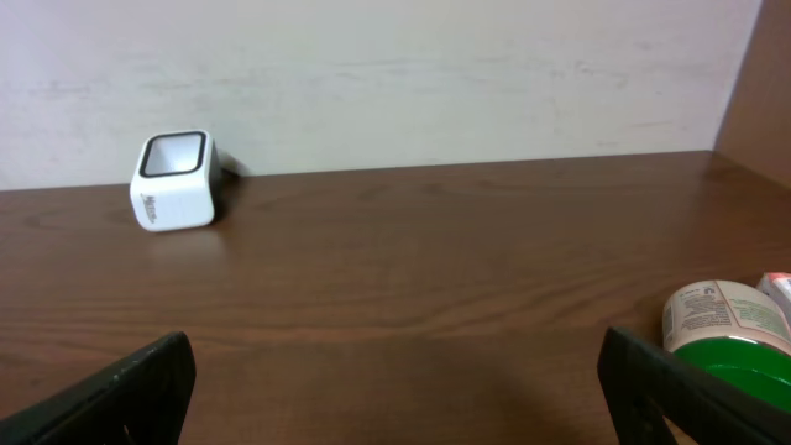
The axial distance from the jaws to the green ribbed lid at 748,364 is 9.8 centimeters.
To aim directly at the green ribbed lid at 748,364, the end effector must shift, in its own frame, down.
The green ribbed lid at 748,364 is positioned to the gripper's right.
